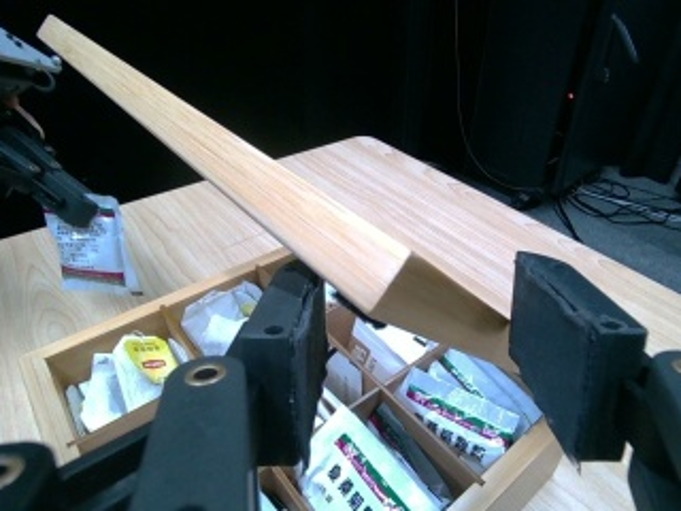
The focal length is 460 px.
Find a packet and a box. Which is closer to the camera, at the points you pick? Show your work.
Packet: pixel (96, 269), depth: about 36.4 cm
Box: pixel (505, 486), depth: about 20.9 cm
Depths: 20.9 < 36.4
Closer to the camera: box
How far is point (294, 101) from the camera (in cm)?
133.3
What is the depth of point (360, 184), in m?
0.59
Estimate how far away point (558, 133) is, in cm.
169.2
